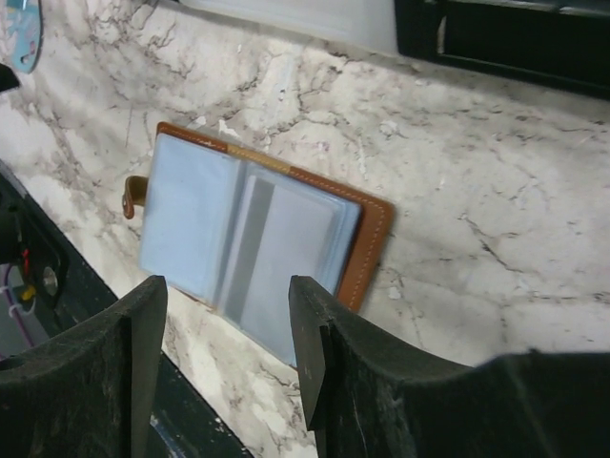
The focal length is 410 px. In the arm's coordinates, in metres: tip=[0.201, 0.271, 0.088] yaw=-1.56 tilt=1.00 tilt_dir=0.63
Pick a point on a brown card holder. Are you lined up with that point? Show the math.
Brown card holder: pixel (377, 209)
Spot straight below the gripper: (325, 257)
Gap right in the picture ≈ 0.023 m
Gap up in the picture ≈ 0.024 m
Picture right, in the arm's axes = (cos(yaw), sin(yaw)) = (cos(-1.56), sin(-1.56)) = (0.011, -1.000)
Picture up, in the arm's axes = (-sin(yaw), cos(yaw)) = (1.000, 0.011)
Move = gap right × picture right + gap up × picture up = 0.023 × (0.011, -1.000) + 0.024 × (1.000, 0.011) = (0.024, -0.023) m
Goal = tip + move = (0.201, 0.271) + (0.024, -0.023) = (0.225, 0.248) m
Distance to move = √(0.024² + (-0.023)²) = 0.033 m
Lined up (within 0.02 m)? 0.033 ≥ 0.02, so no
